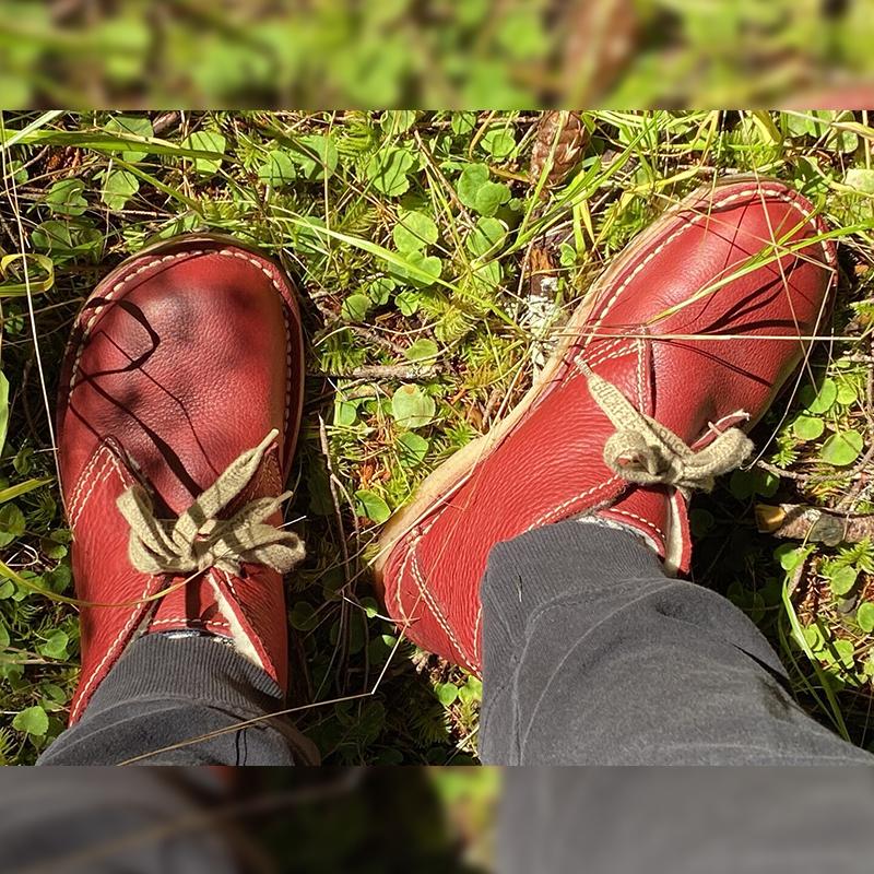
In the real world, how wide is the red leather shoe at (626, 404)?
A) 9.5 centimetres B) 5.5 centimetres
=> A) 9.5 centimetres
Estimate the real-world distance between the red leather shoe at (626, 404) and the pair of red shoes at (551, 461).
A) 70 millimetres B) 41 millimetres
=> B) 41 millimetres
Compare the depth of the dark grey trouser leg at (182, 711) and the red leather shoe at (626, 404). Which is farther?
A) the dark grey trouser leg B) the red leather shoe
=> B) the red leather shoe
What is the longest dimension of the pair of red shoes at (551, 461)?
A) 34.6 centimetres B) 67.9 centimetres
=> A) 34.6 centimetres
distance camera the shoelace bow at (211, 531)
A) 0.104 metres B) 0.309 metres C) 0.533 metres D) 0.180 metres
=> C) 0.533 metres
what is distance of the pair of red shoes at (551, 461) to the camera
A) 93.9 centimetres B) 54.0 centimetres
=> B) 54.0 centimetres
